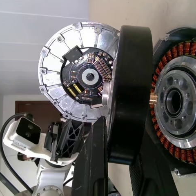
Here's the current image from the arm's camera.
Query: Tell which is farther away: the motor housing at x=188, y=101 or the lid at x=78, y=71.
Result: the lid
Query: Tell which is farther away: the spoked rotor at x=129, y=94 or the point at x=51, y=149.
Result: the point at x=51, y=149
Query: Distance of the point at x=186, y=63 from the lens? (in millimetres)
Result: 107 millimetres
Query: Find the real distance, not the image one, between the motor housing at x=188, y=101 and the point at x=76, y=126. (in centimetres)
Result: 12.1 centimetres
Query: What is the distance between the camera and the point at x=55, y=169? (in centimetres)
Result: 28.3 centimetres
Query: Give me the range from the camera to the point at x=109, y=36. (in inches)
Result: 4.8 inches
